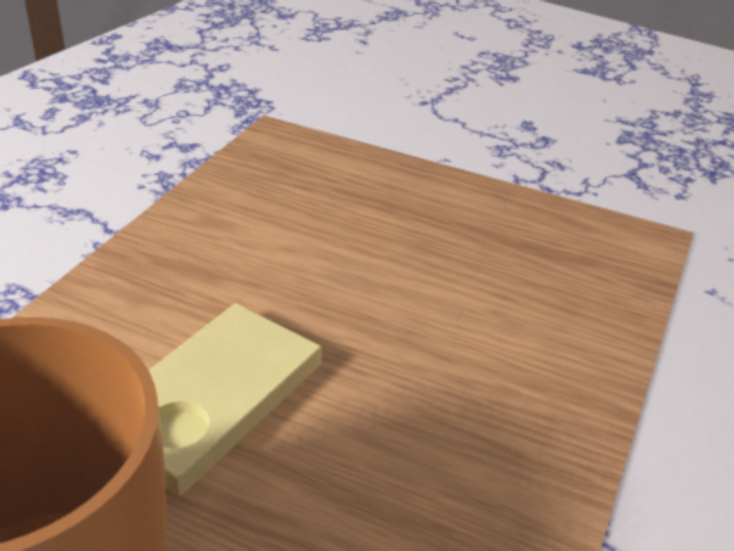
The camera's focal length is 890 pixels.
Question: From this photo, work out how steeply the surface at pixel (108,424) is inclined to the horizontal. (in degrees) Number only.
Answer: 86

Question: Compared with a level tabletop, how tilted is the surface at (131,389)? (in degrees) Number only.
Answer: 90

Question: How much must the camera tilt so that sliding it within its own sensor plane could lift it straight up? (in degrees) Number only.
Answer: 38

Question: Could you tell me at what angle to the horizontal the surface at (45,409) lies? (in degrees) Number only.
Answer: 86

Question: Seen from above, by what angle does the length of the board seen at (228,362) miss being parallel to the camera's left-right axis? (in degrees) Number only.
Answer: 56

